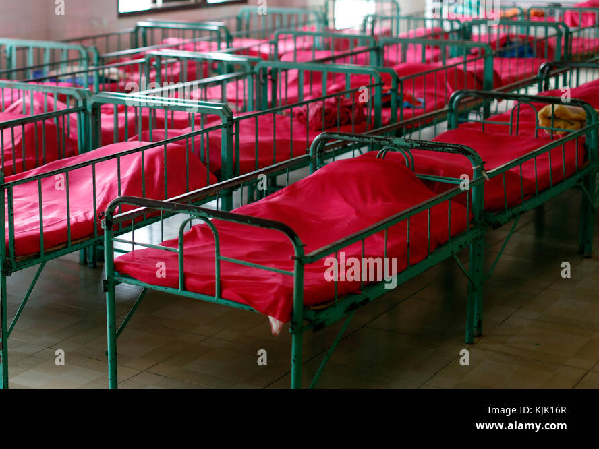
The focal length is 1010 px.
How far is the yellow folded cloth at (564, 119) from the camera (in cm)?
562.1
